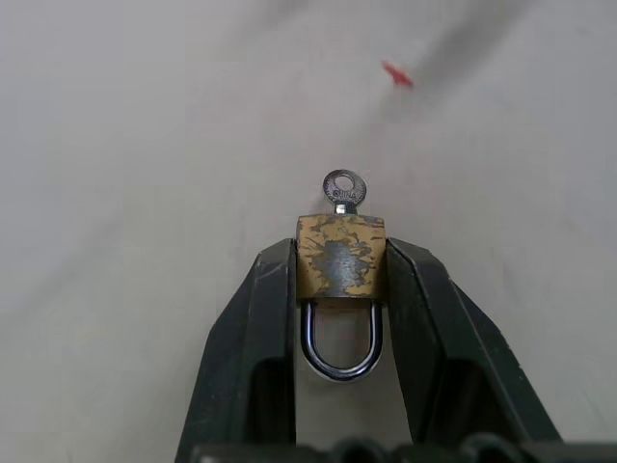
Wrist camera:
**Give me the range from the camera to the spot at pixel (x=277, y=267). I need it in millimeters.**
83 mm

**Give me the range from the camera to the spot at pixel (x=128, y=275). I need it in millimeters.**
110 mm

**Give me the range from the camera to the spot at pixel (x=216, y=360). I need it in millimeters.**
64 mm

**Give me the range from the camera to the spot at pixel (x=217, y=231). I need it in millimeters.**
111 mm

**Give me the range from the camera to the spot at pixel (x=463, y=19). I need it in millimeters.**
157 mm

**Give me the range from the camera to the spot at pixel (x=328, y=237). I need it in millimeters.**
101 mm

